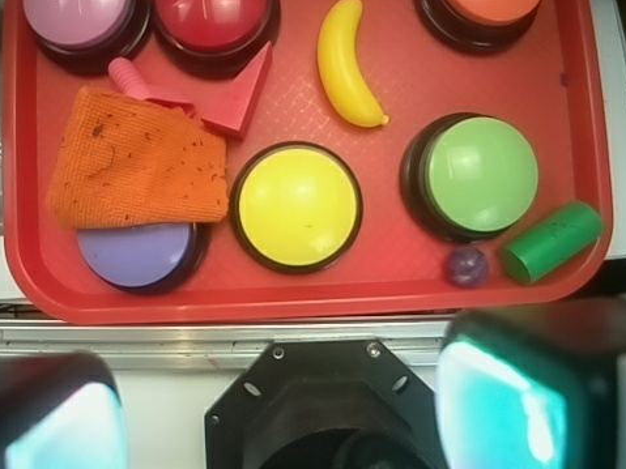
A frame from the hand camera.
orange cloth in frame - yes
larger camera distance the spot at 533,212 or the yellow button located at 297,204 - the spot at 533,212
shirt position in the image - not in this picture
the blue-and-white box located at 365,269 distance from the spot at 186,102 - can't see any blue-and-white box
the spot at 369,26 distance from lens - 11.7in
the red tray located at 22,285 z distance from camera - 10.5in
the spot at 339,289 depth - 11.5in
